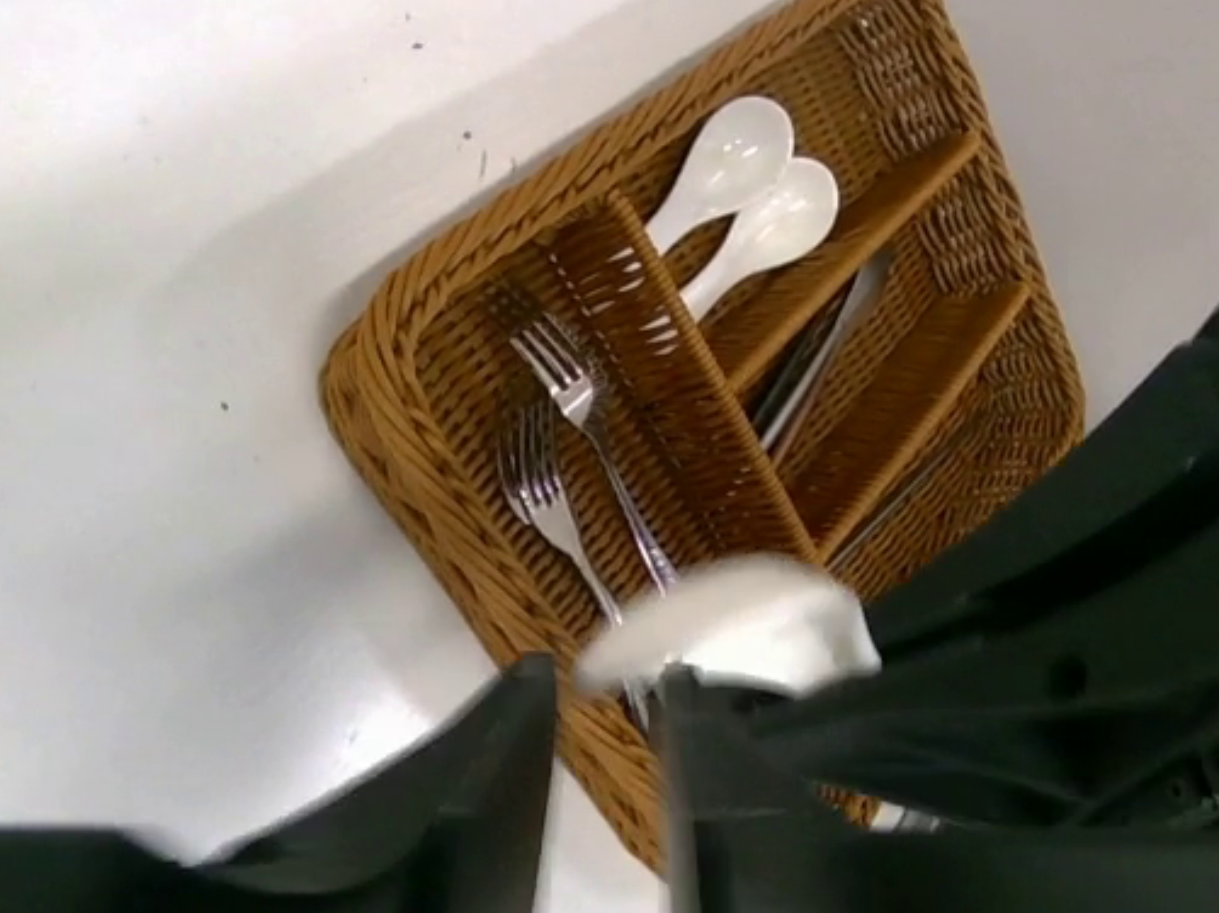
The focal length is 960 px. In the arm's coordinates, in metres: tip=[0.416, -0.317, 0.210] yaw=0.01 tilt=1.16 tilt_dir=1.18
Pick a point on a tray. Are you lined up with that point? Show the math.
Tray: pixel (384, 382)
Spot straight below the gripper: (209, 682)
Error right in the picture ≈ 0.022 m
Error up in the picture ≈ 0.083 m
Picture right, in the arm's axes = (cos(yaw), sin(yaw)) = (cos(0.01), sin(0.01)) = (1.000, 0.010)
Picture up, in the arm's axes = (-sin(yaw), cos(yaw)) = (-0.010, 1.000)
Move = error right * picture right + error up * picture up = 0.022 * (1.000, 0.010) + 0.083 * (-0.010, 1.000) = (0.021, 0.083) m
Target = tip + move = (0.416, -0.317) + (0.021, 0.083) = (0.437, -0.234) m
Length of the move = sqrt(0.021^2 + 0.083^2) = 0.086 m
Lined up (within 0.02 m)? 0.086 >= 0.02, so no
